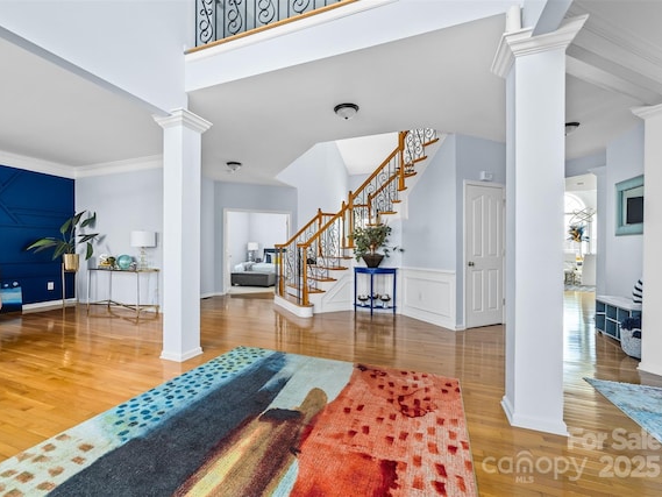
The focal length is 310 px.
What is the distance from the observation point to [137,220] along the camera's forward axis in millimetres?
5458

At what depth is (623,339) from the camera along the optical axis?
3.40m

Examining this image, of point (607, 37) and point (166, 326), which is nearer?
point (607, 37)

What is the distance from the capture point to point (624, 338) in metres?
3.38

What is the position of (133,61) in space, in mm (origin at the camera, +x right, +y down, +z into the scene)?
(-1758, -1660, 2635)

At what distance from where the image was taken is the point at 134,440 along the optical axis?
1776 millimetres

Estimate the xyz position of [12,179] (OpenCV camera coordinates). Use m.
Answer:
(-5.33, -1.14, 4.85)

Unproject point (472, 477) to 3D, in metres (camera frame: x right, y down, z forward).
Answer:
(0.71, 1.16, 1.59)

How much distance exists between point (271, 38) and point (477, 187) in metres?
3.43

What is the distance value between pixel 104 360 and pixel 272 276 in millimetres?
5831

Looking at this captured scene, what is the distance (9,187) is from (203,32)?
4.43 metres

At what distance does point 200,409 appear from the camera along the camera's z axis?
2150mm

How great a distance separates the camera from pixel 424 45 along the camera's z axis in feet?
7.85

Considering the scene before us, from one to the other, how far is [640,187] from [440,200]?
2210 mm

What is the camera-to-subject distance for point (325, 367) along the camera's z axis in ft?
9.66

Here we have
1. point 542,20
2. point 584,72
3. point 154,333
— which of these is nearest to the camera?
point 542,20

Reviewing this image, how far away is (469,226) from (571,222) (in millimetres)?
8863

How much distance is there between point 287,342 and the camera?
12.1 ft

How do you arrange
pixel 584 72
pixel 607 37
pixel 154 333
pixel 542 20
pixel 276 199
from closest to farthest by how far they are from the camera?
pixel 542 20 → pixel 607 37 → pixel 584 72 → pixel 154 333 → pixel 276 199

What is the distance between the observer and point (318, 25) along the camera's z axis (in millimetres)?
2533

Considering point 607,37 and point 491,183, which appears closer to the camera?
point 607,37

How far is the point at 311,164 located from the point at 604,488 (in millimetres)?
7429

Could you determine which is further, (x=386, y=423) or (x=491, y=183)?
(x=491, y=183)
